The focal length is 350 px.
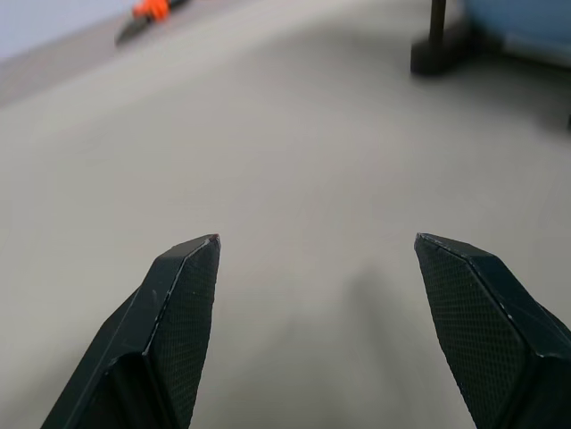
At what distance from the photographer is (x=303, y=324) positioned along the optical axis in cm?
11.4

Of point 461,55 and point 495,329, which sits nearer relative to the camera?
point 495,329

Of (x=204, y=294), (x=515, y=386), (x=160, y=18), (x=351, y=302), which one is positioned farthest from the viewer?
(x=160, y=18)

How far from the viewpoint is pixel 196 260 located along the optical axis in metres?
0.082

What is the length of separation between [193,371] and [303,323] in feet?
0.154

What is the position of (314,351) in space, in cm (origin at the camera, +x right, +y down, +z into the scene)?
(0.9, 4.1, 10.5)

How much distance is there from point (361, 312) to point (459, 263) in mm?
45

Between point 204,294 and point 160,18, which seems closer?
point 204,294

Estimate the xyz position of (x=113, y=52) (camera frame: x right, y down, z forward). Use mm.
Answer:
(-196, -187, 395)

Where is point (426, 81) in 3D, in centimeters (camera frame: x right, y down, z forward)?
(8.7, -8.4, 21.6)

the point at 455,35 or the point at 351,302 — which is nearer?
the point at 351,302

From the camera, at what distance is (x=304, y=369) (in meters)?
0.100

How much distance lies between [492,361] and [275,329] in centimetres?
6.4

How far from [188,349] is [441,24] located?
222mm

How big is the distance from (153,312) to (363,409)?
57 millimetres

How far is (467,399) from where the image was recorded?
7.4cm

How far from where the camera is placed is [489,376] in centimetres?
6.6

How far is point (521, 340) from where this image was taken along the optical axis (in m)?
0.058

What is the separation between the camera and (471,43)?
0.701 ft

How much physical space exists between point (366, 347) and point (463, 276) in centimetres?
4.0

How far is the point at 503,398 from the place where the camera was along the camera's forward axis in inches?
2.45

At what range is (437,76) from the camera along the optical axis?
21.8 centimetres

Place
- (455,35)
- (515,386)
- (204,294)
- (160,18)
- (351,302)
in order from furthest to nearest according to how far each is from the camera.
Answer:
(160,18) > (455,35) > (351,302) > (204,294) > (515,386)
